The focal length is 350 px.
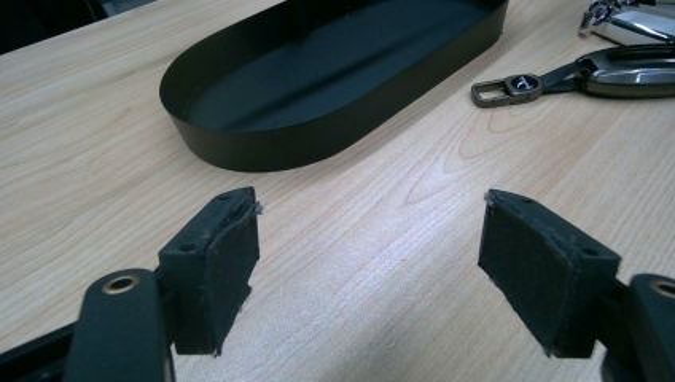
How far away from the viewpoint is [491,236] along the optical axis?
93mm

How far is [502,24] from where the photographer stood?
0.270 metres

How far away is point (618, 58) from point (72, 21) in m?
1.605

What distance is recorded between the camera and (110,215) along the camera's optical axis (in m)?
0.196

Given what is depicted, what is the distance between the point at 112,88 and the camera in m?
0.299

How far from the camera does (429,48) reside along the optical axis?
27.8cm

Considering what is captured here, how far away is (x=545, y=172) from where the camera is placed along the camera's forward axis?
18.1 cm

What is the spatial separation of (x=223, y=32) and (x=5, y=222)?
7.54 inches

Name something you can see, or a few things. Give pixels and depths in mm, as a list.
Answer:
- flat metal buckle (508,86): 220 mm

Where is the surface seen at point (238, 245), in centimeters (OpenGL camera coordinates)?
(-2.4, -1.3, -8.5)

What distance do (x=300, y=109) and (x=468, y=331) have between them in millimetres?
174

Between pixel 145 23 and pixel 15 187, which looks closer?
pixel 15 187

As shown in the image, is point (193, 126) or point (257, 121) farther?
point (257, 121)

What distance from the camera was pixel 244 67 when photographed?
28.9 centimetres

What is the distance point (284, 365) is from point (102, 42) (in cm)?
40.9

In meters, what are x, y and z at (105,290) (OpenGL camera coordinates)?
(-0.043, -0.018, -0.064)

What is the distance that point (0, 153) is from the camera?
25.1 cm

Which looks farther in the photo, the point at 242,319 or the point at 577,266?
the point at 242,319
